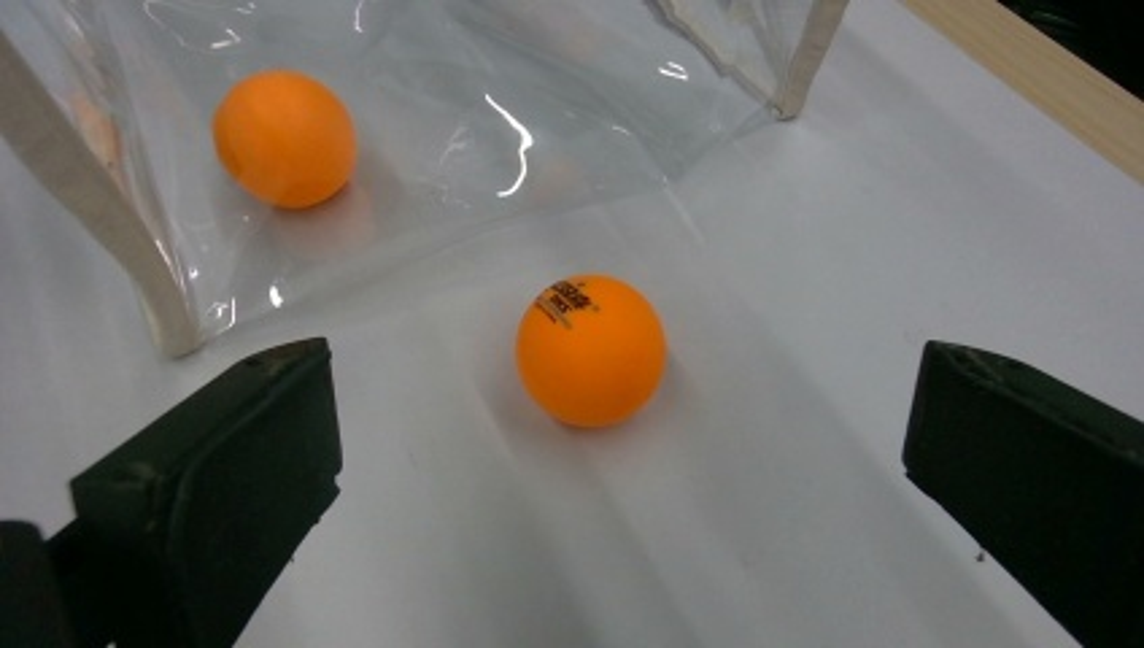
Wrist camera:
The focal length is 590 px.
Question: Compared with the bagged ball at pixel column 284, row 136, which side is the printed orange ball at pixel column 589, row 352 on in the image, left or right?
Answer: Right.

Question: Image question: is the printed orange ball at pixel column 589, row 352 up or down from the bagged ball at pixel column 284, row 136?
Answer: Down.

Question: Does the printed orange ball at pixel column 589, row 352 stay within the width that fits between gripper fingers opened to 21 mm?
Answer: No.

